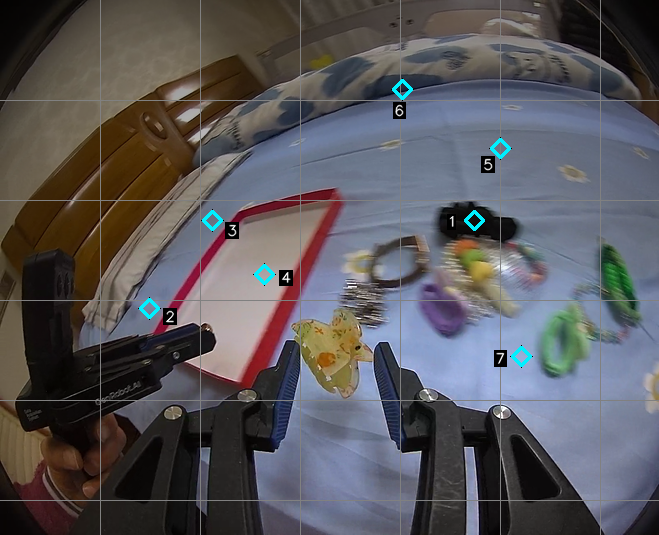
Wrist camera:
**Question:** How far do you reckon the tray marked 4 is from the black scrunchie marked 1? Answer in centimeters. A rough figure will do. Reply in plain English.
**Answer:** Roughly 25 centimetres in a straight line.

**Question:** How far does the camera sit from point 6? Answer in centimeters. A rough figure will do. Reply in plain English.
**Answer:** Roughly 62 centimetres.

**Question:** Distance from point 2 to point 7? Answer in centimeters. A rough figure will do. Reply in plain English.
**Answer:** approx 57 centimetres

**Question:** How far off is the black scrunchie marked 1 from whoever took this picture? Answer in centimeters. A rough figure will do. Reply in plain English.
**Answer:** Estimated at 20 centimetres.

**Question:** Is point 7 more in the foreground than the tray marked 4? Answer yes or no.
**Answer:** Yes

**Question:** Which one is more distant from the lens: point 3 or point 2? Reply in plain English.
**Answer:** Probably point 3.

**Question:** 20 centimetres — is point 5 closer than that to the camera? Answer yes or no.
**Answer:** No

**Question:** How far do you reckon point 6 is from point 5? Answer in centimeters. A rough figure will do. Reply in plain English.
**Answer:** That's roughly 53 centimetres.

